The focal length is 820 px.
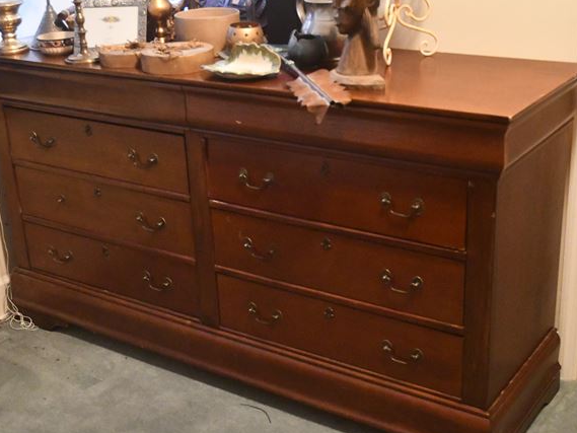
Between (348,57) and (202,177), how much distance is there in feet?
1.70

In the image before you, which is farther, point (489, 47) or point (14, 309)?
point (14, 309)

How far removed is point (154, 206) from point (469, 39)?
0.96m

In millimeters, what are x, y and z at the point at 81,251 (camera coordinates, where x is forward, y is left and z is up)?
(2519, 637, -109)

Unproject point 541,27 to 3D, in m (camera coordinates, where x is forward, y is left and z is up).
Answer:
(2.05, -0.63, 0.47)

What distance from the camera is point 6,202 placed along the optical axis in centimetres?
270

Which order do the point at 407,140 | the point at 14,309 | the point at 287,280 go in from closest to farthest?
the point at 407,140, the point at 287,280, the point at 14,309

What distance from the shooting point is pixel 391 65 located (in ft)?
6.81

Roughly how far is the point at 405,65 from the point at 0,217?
1493 mm

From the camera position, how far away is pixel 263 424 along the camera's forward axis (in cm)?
217

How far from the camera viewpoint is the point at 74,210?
2477 millimetres

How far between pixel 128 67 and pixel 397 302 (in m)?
0.95

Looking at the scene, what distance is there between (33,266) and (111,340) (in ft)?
1.18

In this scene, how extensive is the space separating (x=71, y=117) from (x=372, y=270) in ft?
3.32

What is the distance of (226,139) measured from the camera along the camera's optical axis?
81.2 inches

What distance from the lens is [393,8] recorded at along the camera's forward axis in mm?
2042

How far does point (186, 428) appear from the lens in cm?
217

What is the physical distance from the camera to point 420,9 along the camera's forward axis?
7.28 ft

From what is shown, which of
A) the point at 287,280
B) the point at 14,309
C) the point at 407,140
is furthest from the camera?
the point at 14,309

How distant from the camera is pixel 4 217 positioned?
9.12 feet

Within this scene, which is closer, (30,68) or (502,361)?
(502,361)

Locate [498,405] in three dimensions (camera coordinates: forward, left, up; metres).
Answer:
(1.91, -0.49, -0.44)
